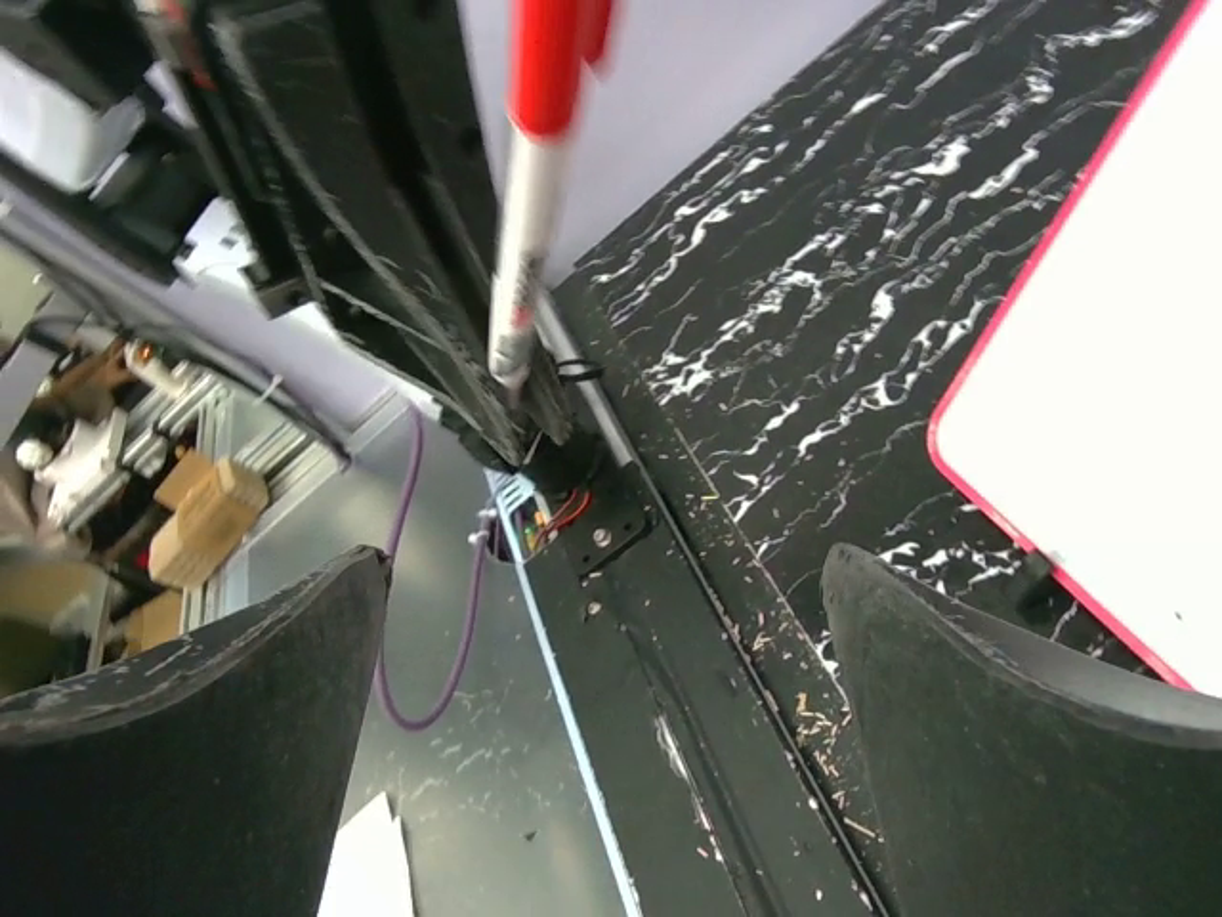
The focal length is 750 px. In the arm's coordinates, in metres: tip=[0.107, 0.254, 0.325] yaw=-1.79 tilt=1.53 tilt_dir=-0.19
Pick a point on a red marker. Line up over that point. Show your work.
Red marker: at (558, 33)
Going straight down, the gripper lands at: (965, 836)
Gap right in the picture ≈ 0.043 m, after correcting for the viewing angle (in raw pixels, the point is left of the landing spot)
Gap up in the picture ≈ 0.030 m
Picture right, in the arm's axes = (cos(yaw), sin(yaw)) = (cos(-1.79), sin(-1.79)) = (-0.217, -0.976)
Picture up, in the arm's axes = (-sin(yaw), cos(yaw)) = (0.976, -0.217)
Move = gap right · picture right + gap up · picture up = 0.043 · (-0.217, -0.976) + 0.030 · (0.976, -0.217) = (0.020, -0.048) m
New position = tip + move = (0.107, 0.254) + (0.020, -0.048) = (0.127, 0.206) m
Length of the move = √(0.020² + (-0.048)²) = 0.052 m
Lined up to begin with (within 0.02 m)? 0.052 ≥ 0.02, so no
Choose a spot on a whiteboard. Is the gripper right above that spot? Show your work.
Whiteboard: at (1075, 425)
Going straight down, the gripper lands at: (965, 836)
Gap right in the picture ≈ 0.111 m
Gap up in the picture ≈ 0.160 m
Picture right, in the arm's axes = (cos(yaw), sin(yaw)) = (cos(-1.79), sin(-1.79)) = (-0.217, -0.976)
Picture up, in the arm's axes = (-sin(yaw), cos(yaw)) = (0.976, -0.217)
Move = gap right · picture right + gap up · picture up = 0.111 · (-0.217, -0.976) + 0.160 · (0.976, -0.217) = (0.132, -0.143) m
New position = tip + move = (0.107, 0.254) + (0.132, -0.143) = (0.239, 0.111) m
Length of the move = √(0.132² + (-0.143)²) = 0.195 m
Lined up (within 0.02 m)? 0.195 ≥ 0.02, so no
